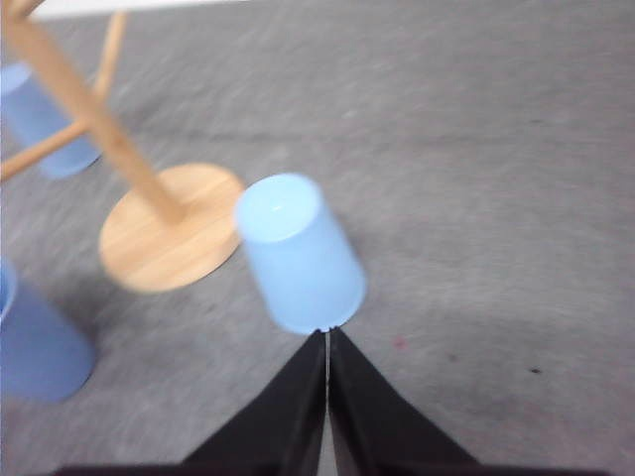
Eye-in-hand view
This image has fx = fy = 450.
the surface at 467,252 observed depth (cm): 36
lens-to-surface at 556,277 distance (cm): 34
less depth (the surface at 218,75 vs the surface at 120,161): surface at 120,161
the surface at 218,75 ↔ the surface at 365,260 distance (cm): 36
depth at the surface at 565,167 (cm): 39
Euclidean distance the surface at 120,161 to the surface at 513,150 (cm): 34
